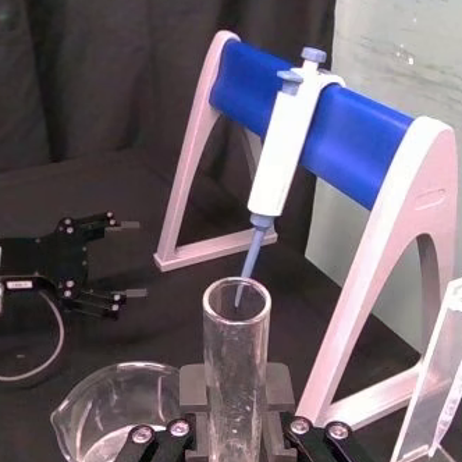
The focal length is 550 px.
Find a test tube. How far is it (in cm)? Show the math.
Position in the image: (235, 329)
Edges: (206, 384), (265, 384)
Span in pixels = 265 - 206 = 59 px
True span: about 1.5 cm
Distance = focal length * true span / span in pixels = 550 * 1.5 / 59 = 14.0 cm
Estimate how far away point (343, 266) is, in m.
1.10
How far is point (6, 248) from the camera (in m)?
0.49
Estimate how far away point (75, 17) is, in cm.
82.9
